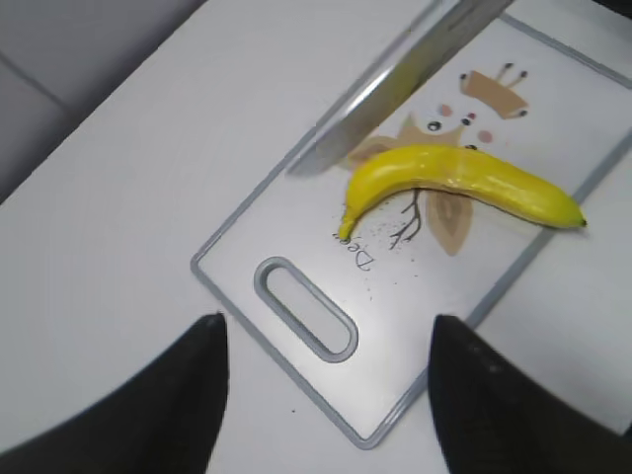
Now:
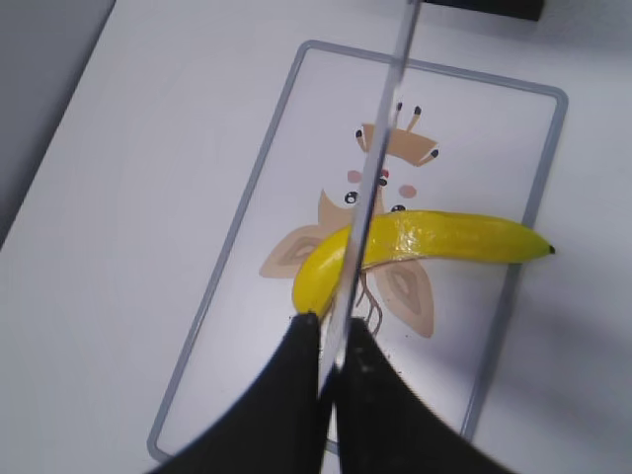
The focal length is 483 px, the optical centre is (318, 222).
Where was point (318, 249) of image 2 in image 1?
[390, 150]
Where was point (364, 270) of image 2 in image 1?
[420, 188]
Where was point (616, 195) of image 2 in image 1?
out of view
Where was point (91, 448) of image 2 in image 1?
[146, 246]
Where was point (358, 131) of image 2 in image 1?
[463, 75]
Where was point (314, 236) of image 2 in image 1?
[387, 146]
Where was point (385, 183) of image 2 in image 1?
[468, 123]
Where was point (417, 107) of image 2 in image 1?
[524, 71]
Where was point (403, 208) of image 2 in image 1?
[474, 149]
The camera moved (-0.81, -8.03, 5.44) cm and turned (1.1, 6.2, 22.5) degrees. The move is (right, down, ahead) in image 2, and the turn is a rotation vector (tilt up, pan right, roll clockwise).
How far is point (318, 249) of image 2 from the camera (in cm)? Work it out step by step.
In image 1: (390, 150)
Lens distortion: small
With the camera's turn undone = (390, 150) rotated by (-1.1, -6.2, -22.5) degrees = (308, 148)
Disparity in y = 148 − 249 = -101 px
Pixels from centre = 148 − 222 = -74 px
Depth = (focal length × move down − pixels from centre × move ahead) ÷ disparity = (483 × (-8.03) − (-74) × 5.44) ÷ (-101) = (-3878.49 − (-402.56)) ÷ (-101) = -3475.93 ÷ (-101) = 34.4 cm
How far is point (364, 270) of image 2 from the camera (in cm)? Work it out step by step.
In image 1: (420, 188)
Lens distortion: small
With the camera's turn undone = (420, 188) rotated by (-1.1, -6.2, -22.5) degrees = (349, 172)
Disparity in y = 172 − 270 = -98 px
Pixels from centre = 172 − 222 = -50 px
Depth = (focal length × move down − pixels from centre × move ahead) ÷ disparity = (483 × (-8.03) − (-50) × 5.44) ÷ (-98) = (-3878.49 − (-272)) ÷ (-98) = -3606.49 ÷ (-98) = 36.8 cm
